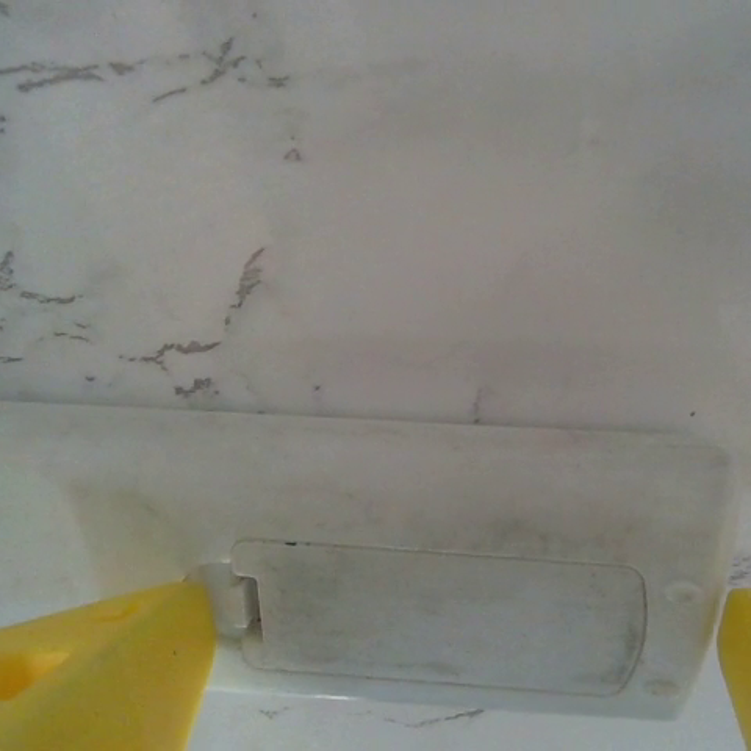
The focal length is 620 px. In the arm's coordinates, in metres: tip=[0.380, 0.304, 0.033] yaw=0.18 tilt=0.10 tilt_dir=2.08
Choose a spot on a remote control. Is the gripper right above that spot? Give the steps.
Remote control: at (432, 518)
Spot straight below the gripper: (466, 618)
Error right in the picture: about -0.005 m
Error up in the picture: about 0.018 m
Picture right, in the arm's axes = (cos(yaw), sin(yaw)) = (cos(0.18), sin(0.18)) = (0.984, 0.179)
Picture up, in the arm's axes = (-sin(yaw), cos(yaw)) = (-0.179, 0.984)
Move = error right * picture right + error up * picture up = -0.005 * (0.984, 0.179) + 0.018 * (-0.179, 0.984) = (-0.008, 0.017) m
Target = tip + move = (0.380, 0.304) + (-0.008, 0.017) = (0.372, 0.321) m
Distance to move = sqrt((-0.008)^2 + 0.017^2) = 0.019 m
Lined up (within 0.02 m)? 0.019 < 0.02, so yes
